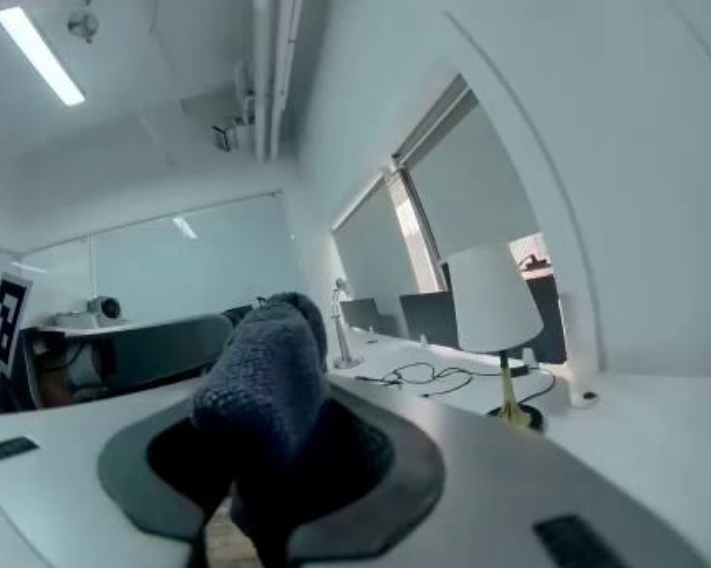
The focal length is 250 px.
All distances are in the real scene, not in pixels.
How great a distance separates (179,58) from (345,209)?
2.448 metres

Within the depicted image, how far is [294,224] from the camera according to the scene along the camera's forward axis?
2.828m

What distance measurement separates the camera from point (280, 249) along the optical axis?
2.779m

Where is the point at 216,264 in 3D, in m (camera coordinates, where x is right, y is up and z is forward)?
(-1.541, 0.200, 2.495)

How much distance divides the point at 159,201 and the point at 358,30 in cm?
274.3

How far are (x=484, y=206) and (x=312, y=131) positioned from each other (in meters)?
1.829

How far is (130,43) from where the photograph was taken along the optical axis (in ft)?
3.542

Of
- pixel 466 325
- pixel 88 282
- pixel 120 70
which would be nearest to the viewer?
pixel 466 325

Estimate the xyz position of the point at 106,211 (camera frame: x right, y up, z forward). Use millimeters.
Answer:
(-2986, 839, 1994)

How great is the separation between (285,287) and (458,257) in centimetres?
249.9

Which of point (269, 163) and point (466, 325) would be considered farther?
point (269, 163)

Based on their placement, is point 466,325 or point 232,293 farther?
point 232,293

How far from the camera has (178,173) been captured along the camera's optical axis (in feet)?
7.688

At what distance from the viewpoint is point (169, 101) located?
2.026 meters

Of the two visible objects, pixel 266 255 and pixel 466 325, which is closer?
pixel 466 325

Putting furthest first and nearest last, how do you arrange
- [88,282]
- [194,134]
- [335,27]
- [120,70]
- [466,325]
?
[194,134], [88,282], [120,70], [335,27], [466,325]

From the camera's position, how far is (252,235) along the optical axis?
2663 millimetres

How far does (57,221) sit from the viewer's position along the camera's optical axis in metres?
1.698

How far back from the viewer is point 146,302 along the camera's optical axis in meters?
2.186

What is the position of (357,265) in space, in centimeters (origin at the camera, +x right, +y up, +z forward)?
(1.9, 17.5, 245.6)

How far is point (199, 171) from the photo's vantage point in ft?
8.020

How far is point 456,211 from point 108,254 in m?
3.466

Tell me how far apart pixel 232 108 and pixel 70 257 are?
295.1cm
